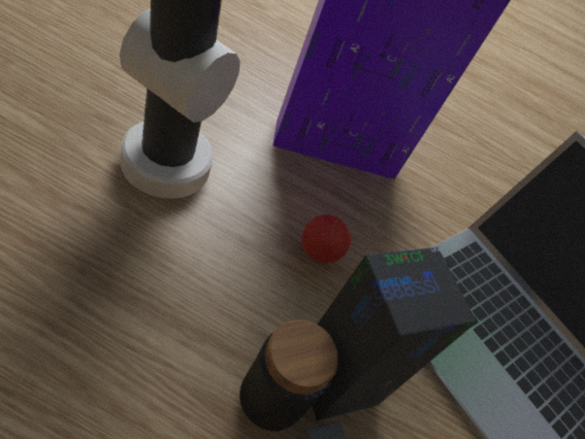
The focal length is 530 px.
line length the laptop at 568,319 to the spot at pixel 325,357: 399 mm
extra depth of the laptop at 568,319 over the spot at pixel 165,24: 190 mm
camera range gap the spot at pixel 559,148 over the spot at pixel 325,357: 227 mm
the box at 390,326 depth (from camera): 394 mm
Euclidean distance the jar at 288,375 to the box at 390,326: 97 mm
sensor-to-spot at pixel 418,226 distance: 740 mm
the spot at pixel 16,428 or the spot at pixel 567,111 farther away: the spot at pixel 567,111
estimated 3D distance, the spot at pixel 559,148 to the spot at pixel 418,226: 209 mm
